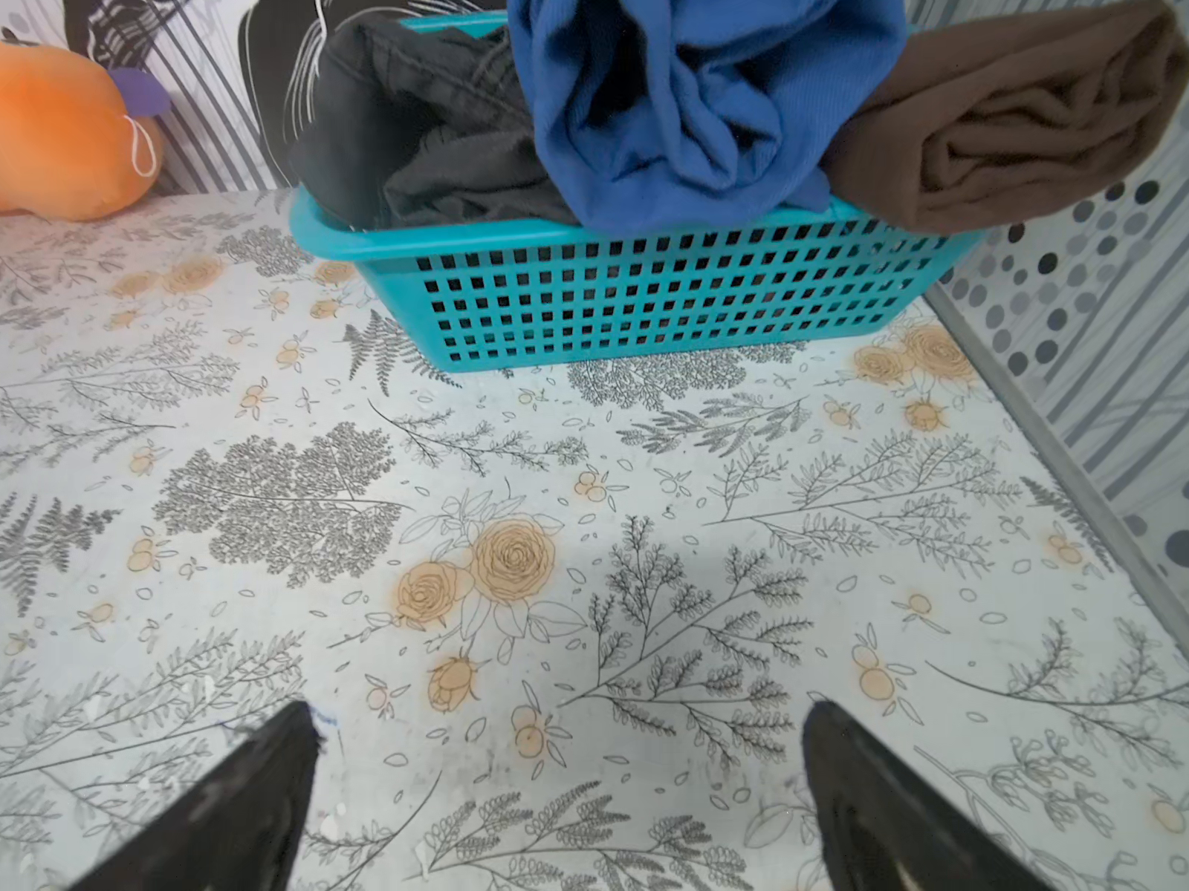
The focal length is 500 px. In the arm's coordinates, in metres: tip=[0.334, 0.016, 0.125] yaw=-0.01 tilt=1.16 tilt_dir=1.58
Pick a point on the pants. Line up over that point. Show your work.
Pants: pixel (687, 99)
Going straight down, the gripper lands at: (570, 807)
Gap right in the image ≈ 0.040 m
Gap up in the image ≈ 0.159 m
Image right, in the arm's axes = (cos(yaw), sin(yaw)) = (cos(-0.01), sin(-0.01)) = (1.000, -0.010)
Image up, in the arm's axes = (-sin(yaw), cos(yaw)) = (0.010, 1.000)
Move = gap right × image right + gap up × image up = 0.040 × (1.000, -0.010) + 0.159 × (0.010, 1.000) = (0.042, 0.159) m
Goal = tip + move = (0.334, 0.016) + (0.042, 0.159) = (0.376, 0.175) m
Distance to move = √(0.042² + 0.159²) = 0.164 m
Already lined up (within 0.02 m)? 0.164 ≥ 0.02, so no
